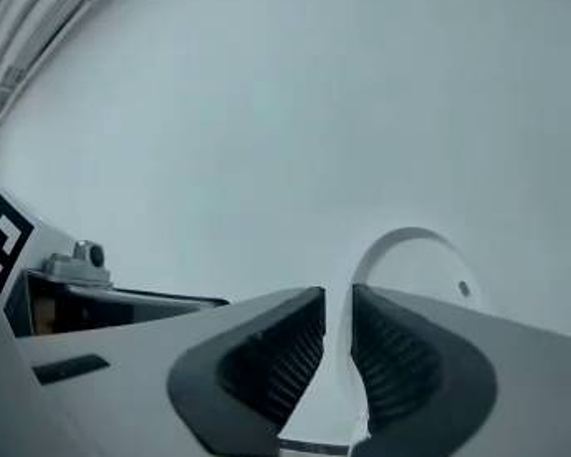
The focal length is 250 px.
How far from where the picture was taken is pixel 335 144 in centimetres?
68.4

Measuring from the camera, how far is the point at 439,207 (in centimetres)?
60.6

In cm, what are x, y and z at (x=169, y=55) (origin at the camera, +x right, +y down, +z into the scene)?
(-53.4, -69.7, 88.9)

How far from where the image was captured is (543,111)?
1.383 feet

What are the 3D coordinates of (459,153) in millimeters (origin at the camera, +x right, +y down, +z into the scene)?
(470, -187, 554)

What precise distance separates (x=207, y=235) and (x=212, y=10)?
89.0 centimetres

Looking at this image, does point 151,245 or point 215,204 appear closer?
point 215,204

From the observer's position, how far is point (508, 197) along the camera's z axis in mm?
523

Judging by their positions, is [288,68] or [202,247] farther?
[202,247]

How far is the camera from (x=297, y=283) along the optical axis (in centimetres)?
80.3

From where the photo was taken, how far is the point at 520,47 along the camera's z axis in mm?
398

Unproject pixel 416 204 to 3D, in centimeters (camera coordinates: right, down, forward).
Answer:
(35.7, -5.4, 62.9)

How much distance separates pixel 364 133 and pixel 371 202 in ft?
0.66

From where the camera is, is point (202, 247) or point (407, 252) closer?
point (407, 252)

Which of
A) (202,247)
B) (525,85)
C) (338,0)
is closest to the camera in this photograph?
(525,85)

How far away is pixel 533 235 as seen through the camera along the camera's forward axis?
514mm

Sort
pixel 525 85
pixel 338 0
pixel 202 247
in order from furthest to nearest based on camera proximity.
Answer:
pixel 202 247 → pixel 338 0 → pixel 525 85

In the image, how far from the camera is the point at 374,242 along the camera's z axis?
64.8cm

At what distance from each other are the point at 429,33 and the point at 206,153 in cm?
84.2

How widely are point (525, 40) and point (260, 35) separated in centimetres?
89.0

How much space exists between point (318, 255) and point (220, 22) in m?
0.94

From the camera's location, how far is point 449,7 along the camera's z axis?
45.4cm

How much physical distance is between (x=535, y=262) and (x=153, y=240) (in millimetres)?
1351
